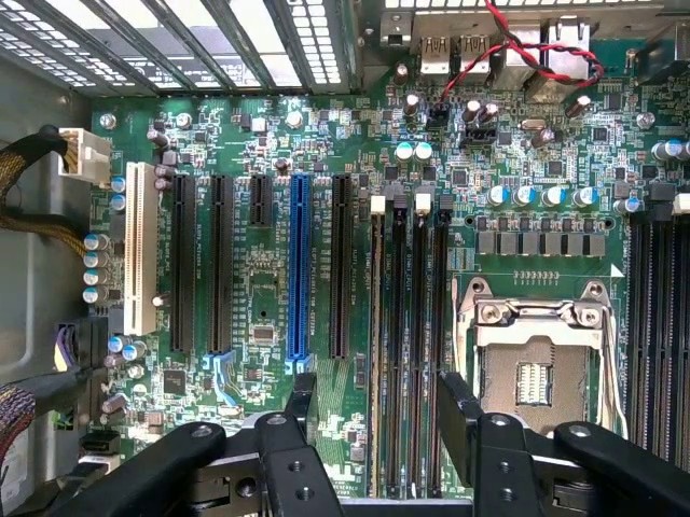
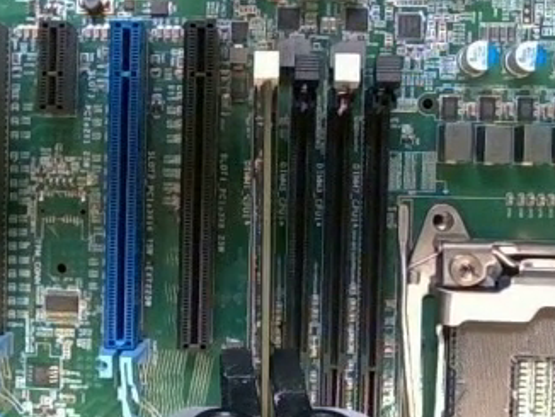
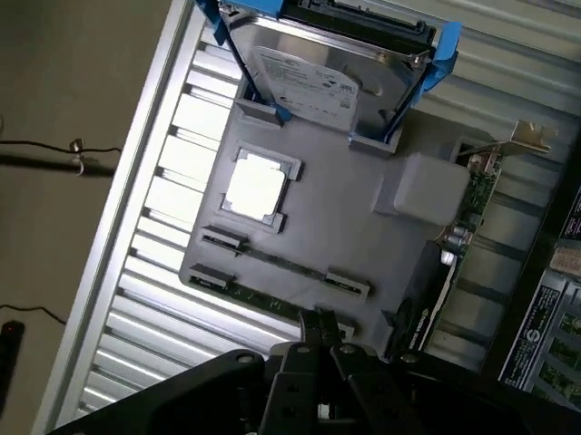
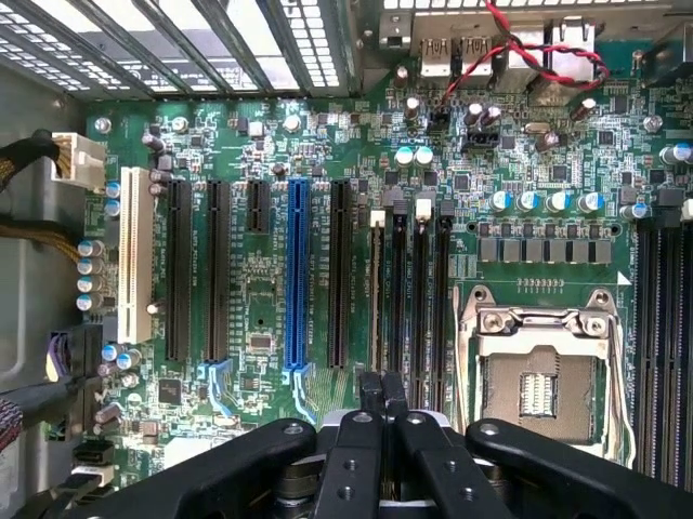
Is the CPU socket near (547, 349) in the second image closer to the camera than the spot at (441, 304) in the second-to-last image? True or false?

true

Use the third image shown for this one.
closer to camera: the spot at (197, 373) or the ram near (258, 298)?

the spot at (197, 373)

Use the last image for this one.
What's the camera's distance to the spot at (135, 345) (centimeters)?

21.9 centimetres

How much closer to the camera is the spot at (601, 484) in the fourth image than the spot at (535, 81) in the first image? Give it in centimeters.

11.1 centimetres

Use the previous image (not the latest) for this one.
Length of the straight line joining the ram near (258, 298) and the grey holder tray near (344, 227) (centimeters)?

9.4 centimetres

